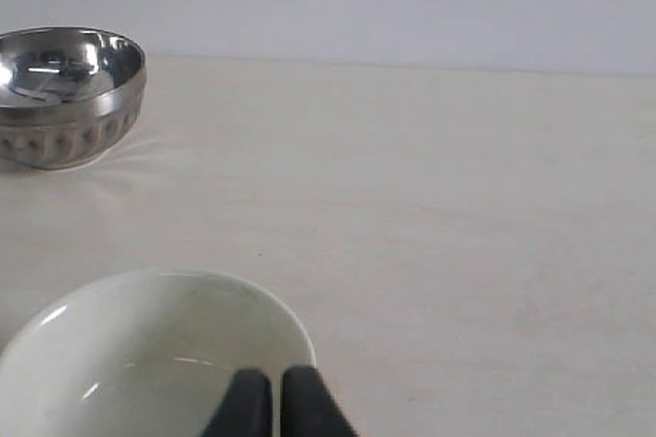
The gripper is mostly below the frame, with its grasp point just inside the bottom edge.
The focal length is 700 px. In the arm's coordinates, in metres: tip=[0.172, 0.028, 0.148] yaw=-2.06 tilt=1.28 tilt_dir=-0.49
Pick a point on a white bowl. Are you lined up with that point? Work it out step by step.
White bowl: pixel (110, 383)
Spot straight below the gripper: below the image
Gap right in the image: about -0.080 m
Gap up in the image: about 0.153 m
Image right, in the arm's axes = (cos(yaw), sin(yaw)) = (cos(-2.06), sin(-2.06)) = (-0.470, -0.883)
Image up, in the arm's axes = (-sin(yaw), cos(yaw)) = (0.883, -0.470)
Move = gap right * image right + gap up * image up = -0.080 * (-0.470, -0.883) + 0.153 * (0.883, -0.470) = (0.173, -0.001) m
New position = tip + move = (0.172, 0.028) + (0.173, -0.001) = (0.345, 0.027) m
Distance to move = sqrt(0.173^2 + (-0.001)^2) = 0.173 m
Lined up (within 0.02 m)? 0.173 >= 0.02, so no
